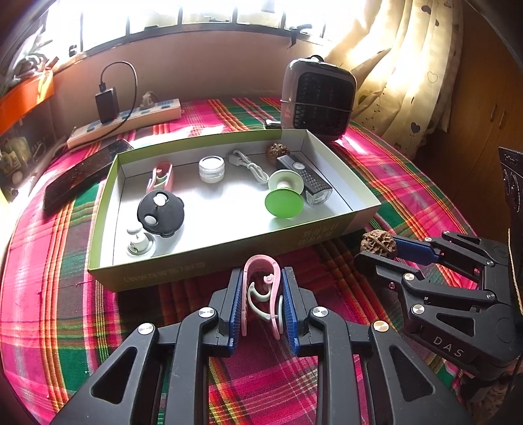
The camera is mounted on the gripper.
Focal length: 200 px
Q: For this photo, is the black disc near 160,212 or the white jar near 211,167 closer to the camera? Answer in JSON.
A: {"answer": "black disc"}
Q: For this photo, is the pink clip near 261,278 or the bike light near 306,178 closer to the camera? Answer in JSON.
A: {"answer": "pink clip"}
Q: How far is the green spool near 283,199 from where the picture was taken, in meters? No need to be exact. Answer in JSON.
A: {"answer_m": 0.17}
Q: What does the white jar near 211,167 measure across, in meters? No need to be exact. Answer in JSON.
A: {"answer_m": 0.03}
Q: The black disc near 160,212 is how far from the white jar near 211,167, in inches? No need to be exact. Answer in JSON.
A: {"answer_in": 3}
